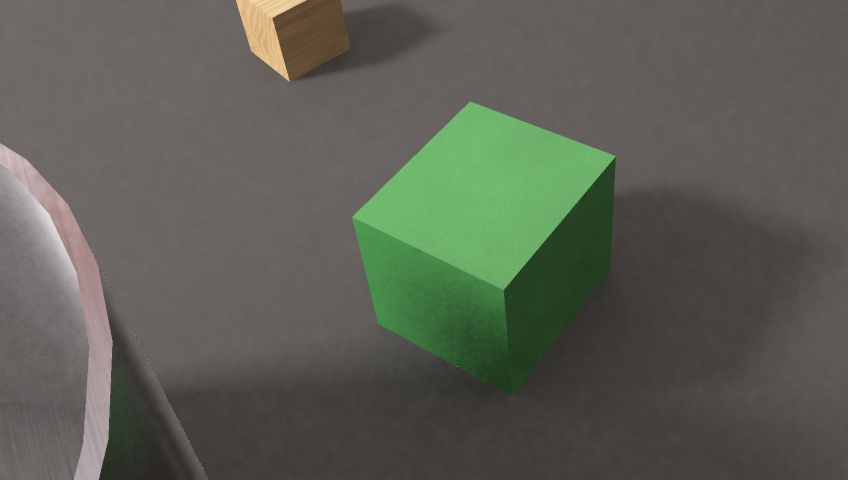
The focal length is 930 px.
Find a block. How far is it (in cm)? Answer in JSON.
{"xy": [489, 242], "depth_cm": 19.9}
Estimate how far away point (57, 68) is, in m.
0.33
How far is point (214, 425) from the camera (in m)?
0.22
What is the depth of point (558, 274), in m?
0.21
